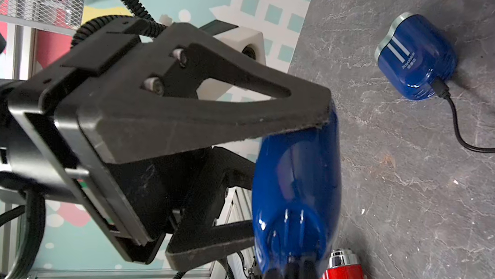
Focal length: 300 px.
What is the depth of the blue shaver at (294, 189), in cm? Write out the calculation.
Physical size ≈ 3.3 cm
Edge pixels: (251, 191), (340, 187)
Size in pixels = √((340 - 251)² + (191 - 187)²) = 89 px
Distance = focal length × physical size / size in pixels = 300 × 3.3 / 89 = 11.1 cm
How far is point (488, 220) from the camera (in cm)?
20.5
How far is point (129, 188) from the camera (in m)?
0.12
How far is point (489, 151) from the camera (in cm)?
18.9
